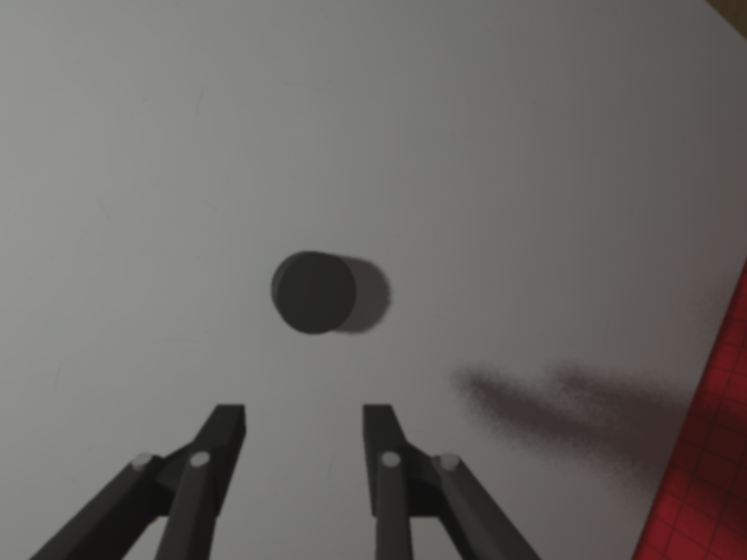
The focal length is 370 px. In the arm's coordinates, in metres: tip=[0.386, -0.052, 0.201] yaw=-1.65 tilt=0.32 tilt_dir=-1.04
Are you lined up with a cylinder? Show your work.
Cylinder: pixel (313, 291)
Going straight down, the gripper lands at: (268, 331)
Error right in the image ≈ 0.025 m
Error up in the image ≈ 0.029 m
Image right, in the arm's axes = (cos(yaw), sin(yaw)) = (cos(-1.65), sin(-1.65)) = (-0.079, -0.997)
Image up, in the arm's axes = (-sin(yaw), cos(yaw)) = (0.997, -0.079)
Move = error right × image right + error up × image up = 0.025 × (-0.079, -0.997) + 0.029 × (0.997, -0.079) = (0.027, -0.027) m
New position = tip + move = (0.386, -0.052) + (0.027, -0.027) = (0.413, -0.079) m
Length of the move = √(0.027² + (-0.027)²) = 0.038 m
Lined up (within 0.02 m)? 0.038 ≥ 0.02, so no
